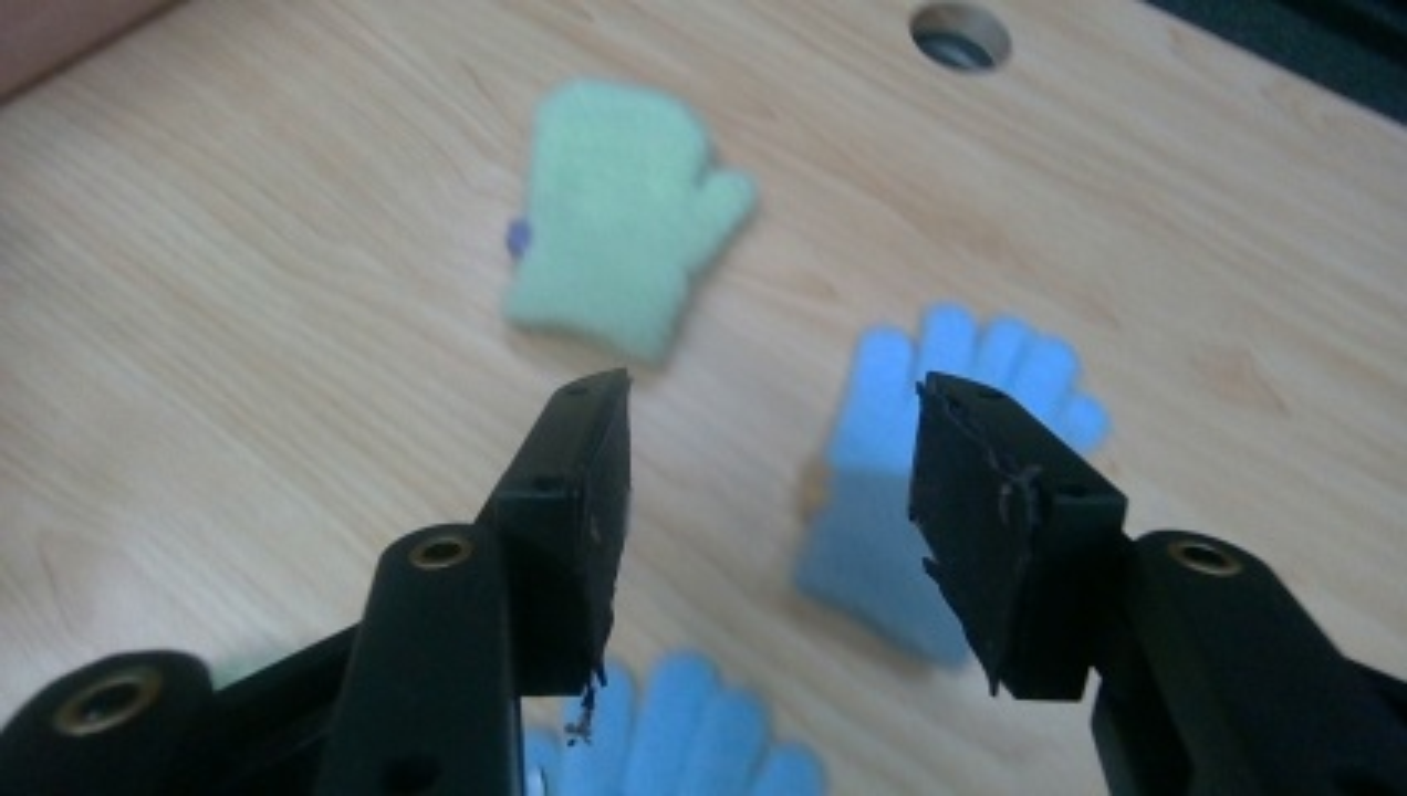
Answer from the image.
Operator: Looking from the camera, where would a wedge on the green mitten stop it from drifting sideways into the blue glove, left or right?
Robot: Right.
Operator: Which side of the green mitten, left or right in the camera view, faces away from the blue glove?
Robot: Left.
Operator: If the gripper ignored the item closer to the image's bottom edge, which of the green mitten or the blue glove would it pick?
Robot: The green mitten.
